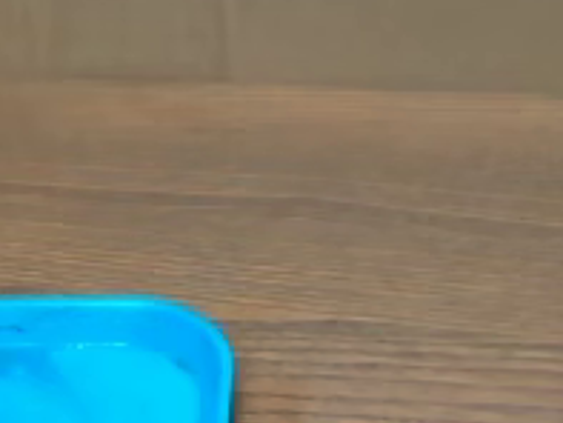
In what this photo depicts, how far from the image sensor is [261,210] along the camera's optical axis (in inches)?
18.80

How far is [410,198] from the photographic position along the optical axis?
483mm

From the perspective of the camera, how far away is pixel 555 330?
0.39m

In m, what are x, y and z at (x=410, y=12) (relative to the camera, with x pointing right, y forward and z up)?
(0.084, 0.608, 0.132)

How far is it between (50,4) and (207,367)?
0.39 m

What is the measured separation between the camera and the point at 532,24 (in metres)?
0.59

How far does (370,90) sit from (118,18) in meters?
0.19

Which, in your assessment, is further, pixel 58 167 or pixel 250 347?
pixel 58 167

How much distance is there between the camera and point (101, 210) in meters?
0.48

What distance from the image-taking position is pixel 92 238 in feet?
1.50

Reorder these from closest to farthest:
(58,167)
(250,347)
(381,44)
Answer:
(250,347) < (58,167) < (381,44)

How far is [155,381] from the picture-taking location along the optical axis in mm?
366

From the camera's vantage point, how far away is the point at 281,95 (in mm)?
591

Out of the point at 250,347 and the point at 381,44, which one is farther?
the point at 381,44

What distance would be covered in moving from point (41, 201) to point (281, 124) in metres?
0.15

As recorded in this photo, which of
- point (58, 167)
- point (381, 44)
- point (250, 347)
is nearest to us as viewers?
point (250, 347)

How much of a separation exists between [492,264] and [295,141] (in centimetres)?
15.2

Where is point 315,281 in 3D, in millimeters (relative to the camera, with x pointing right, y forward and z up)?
(15, 424, -30)

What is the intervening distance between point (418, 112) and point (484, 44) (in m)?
0.08

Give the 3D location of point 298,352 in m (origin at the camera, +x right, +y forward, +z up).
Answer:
(0.006, 0.384, -0.056)

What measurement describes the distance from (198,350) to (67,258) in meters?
0.10

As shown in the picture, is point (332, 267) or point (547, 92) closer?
point (332, 267)

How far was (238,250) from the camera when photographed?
44.7 cm
